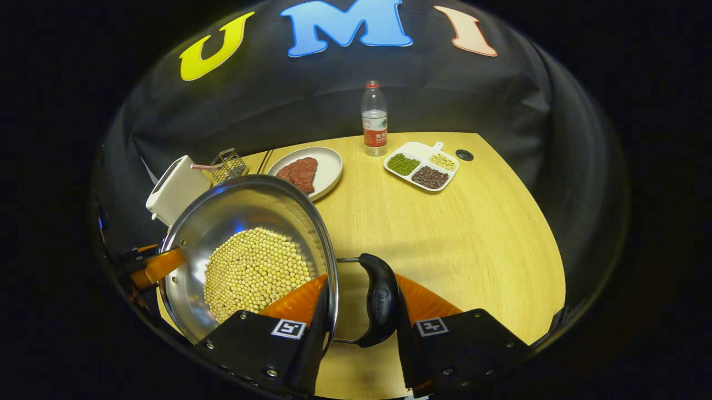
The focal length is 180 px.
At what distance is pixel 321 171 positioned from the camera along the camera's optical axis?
448mm

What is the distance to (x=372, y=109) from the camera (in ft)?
1.180

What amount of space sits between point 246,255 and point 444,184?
1.288ft

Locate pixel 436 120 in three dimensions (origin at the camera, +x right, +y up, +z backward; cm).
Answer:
(26.6, 31.7, -49.4)

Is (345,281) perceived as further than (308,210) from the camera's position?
Yes

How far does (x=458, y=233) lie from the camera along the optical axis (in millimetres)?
290

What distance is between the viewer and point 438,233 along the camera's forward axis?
0.299 m

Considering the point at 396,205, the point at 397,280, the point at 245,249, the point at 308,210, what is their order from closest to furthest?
the point at 397,280
the point at 308,210
the point at 245,249
the point at 396,205

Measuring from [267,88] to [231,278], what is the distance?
1.799ft

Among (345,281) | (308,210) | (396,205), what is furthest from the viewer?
(396,205)

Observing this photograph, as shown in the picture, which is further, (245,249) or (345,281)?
(345,281)

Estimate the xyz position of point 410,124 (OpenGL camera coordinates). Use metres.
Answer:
(0.177, 0.299, -0.514)

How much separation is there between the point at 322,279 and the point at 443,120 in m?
0.621

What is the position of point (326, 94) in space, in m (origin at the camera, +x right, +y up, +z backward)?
(-0.089, 0.369, -0.428)

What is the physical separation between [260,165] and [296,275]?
47.3cm

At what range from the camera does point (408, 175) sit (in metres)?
0.379

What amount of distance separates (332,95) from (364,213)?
0.403 m

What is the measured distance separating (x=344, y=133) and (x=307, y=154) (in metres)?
0.160

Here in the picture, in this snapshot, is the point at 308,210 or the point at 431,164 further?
the point at 431,164

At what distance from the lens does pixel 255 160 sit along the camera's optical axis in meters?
0.540

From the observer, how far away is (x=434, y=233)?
300mm

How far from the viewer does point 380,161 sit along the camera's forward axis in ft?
1.495

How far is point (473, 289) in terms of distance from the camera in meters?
0.215
